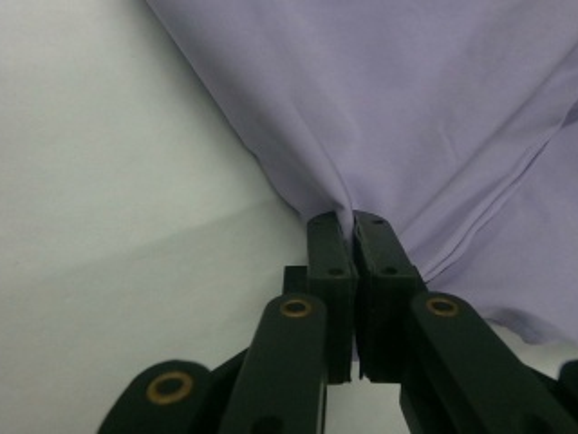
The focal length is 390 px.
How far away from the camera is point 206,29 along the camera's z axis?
99 millimetres

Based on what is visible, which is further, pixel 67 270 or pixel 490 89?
pixel 490 89

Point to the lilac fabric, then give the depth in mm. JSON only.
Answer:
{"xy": [345, 205], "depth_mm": 97}

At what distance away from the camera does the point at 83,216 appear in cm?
10.8

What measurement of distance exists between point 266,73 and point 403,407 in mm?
85

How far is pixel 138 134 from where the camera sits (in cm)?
11.8

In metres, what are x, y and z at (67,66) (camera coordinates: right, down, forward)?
(-0.065, -0.045, 0.118)

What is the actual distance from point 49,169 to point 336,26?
10.0cm

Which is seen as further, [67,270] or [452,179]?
[452,179]

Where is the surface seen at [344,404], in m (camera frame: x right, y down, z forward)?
(0.016, 0.053, 0.111)

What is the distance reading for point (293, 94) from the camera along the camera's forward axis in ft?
0.35

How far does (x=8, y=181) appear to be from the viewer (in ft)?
0.35

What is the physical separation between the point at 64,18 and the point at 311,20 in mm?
76

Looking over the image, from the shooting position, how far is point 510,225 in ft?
0.44

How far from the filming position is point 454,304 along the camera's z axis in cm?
7.0

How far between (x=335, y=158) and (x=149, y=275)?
6.0cm

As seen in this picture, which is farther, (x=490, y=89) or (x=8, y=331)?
(x=490, y=89)

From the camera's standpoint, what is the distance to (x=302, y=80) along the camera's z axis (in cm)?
11.3
